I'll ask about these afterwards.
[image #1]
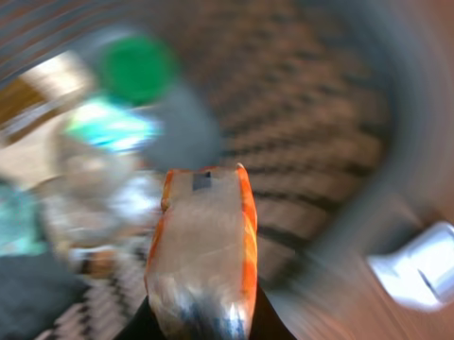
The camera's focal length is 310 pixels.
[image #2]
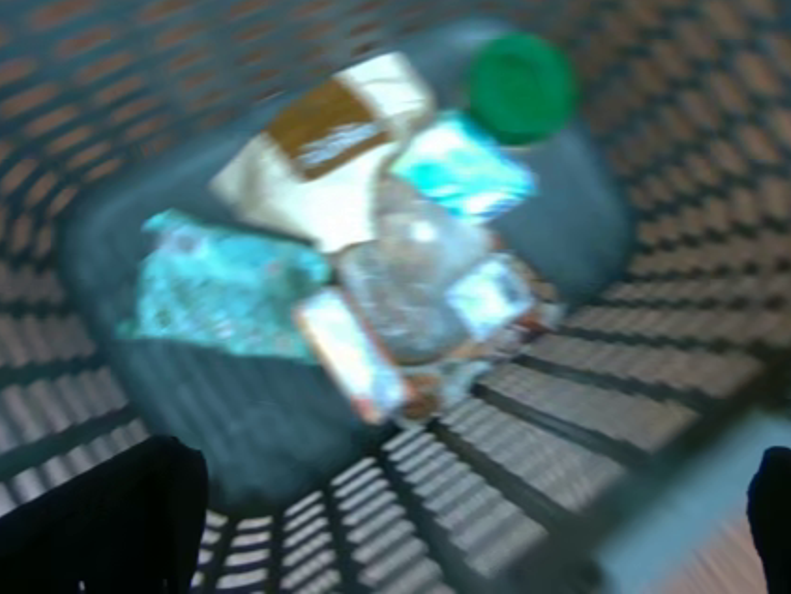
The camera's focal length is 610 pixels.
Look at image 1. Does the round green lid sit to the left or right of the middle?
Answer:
Left.
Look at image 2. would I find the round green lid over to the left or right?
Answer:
Right.
